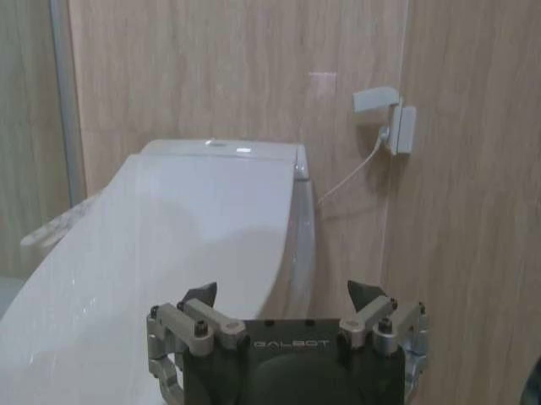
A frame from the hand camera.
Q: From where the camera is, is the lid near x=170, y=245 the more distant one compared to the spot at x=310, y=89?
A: No
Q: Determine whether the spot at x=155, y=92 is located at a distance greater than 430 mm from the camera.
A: Yes
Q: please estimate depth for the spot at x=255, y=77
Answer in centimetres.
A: 83.7 cm
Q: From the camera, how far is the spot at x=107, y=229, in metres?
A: 0.450 m
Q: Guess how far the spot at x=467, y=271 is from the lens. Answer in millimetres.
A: 427 mm
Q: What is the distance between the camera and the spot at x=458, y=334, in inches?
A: 17.2 in
